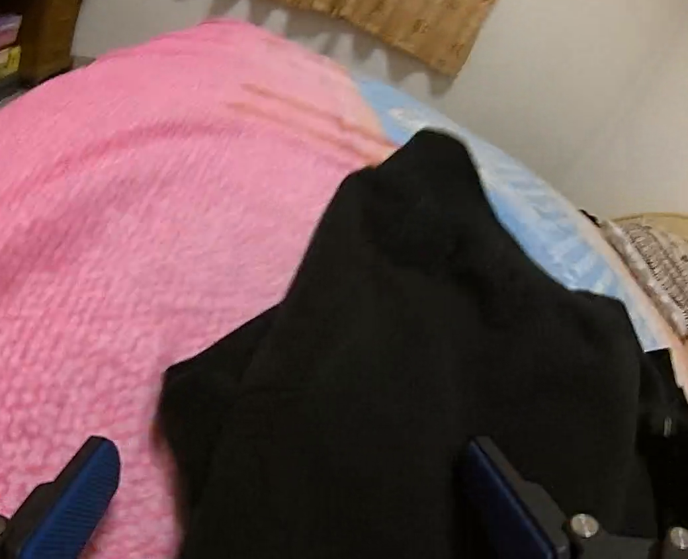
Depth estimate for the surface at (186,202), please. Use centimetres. 22 cm.
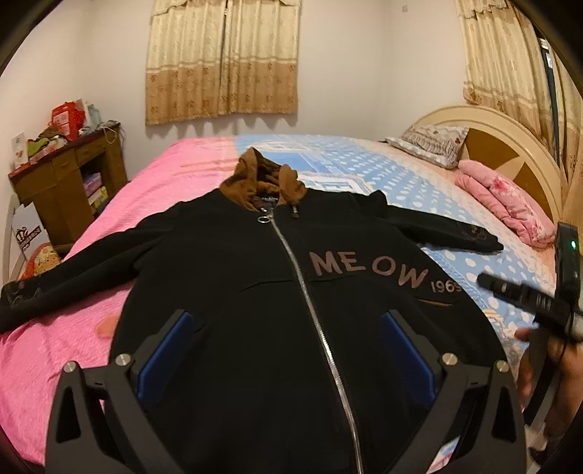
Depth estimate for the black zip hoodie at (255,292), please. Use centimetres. 25 cm.
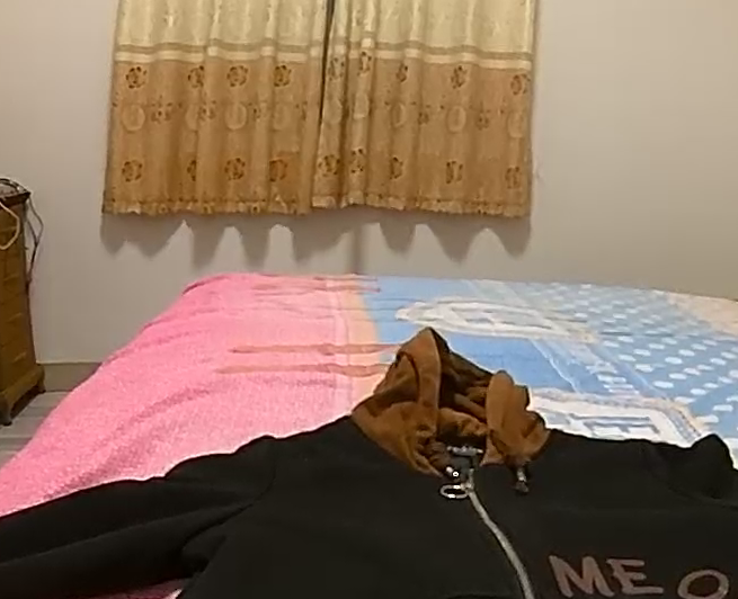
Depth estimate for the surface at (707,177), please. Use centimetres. 228 cm.
